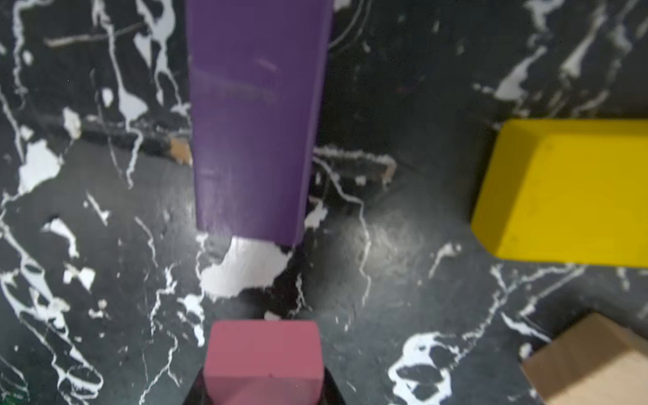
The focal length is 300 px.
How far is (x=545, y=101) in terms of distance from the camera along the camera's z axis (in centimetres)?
8.4

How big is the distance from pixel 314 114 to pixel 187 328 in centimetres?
9.8

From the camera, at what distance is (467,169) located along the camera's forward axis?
0.295 feet

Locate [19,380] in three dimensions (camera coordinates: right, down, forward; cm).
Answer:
(-15.9, 8.8, 13.1)

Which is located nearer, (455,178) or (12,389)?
(455,178)

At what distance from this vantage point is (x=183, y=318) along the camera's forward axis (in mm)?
113

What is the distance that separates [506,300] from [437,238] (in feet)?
0.11

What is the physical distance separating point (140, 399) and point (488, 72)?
186 mm

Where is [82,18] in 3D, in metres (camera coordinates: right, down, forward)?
(-0.062, -0.045, 0.069)

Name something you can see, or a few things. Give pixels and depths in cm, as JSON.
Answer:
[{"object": "purple block", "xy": [257, 88], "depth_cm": 6.5}]

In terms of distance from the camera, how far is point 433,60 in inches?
3.06

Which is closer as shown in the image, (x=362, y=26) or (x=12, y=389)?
(x=362, y=26)

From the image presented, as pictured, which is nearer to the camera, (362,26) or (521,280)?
(362,26)

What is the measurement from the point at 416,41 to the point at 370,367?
108mm

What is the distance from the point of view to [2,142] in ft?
0.26

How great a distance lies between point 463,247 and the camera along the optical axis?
101mm

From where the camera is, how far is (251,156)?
0.233ft

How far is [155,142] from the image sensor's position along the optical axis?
0.08 m
